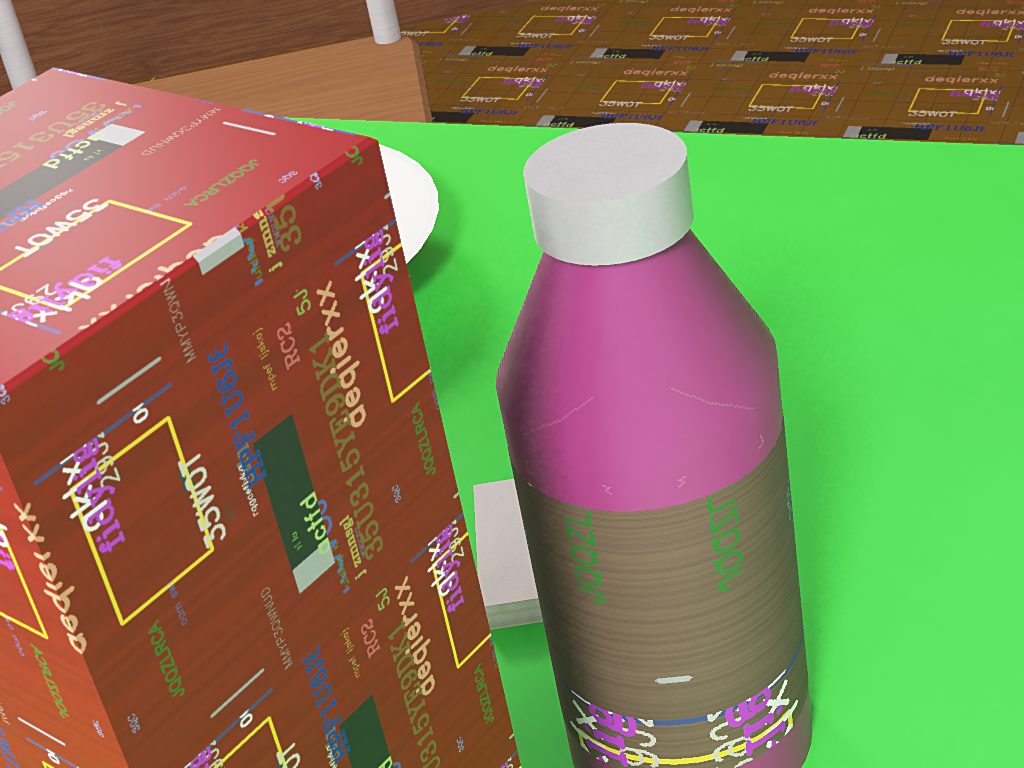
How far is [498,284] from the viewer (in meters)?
0.581

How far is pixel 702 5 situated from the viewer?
2947 millimetres

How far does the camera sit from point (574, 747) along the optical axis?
39.0 centimetres

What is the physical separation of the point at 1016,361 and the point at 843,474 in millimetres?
69

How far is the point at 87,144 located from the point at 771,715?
0.640ft

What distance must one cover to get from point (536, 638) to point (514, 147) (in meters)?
0.271

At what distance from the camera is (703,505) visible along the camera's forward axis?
33.3 cm

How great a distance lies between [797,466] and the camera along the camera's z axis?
18.75 inches

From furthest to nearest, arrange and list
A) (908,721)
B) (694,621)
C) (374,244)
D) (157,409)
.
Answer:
(908,721) → (694,621) → (374,244) → (157,409)

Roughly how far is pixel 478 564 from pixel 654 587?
11.6 centimetres

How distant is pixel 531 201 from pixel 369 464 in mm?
82

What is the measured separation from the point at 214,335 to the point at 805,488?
0.272 meters

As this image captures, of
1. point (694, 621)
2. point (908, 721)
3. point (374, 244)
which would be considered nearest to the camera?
point (374, 244)

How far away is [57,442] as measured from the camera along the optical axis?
8.21 inches

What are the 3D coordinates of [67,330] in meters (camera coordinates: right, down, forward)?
(-0.053, -0.006, 0.209)

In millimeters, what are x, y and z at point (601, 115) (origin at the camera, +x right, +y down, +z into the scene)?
(136, -407, 2668)

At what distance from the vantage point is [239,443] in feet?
0.764

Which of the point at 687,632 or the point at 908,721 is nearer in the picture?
the point at 687,632

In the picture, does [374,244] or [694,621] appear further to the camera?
[694,621]

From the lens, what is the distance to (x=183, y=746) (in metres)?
0.239

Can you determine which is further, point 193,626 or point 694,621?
point 694,621

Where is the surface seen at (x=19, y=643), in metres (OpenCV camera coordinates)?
(-0.065, 0.034, 0.232)

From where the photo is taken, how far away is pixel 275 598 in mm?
246
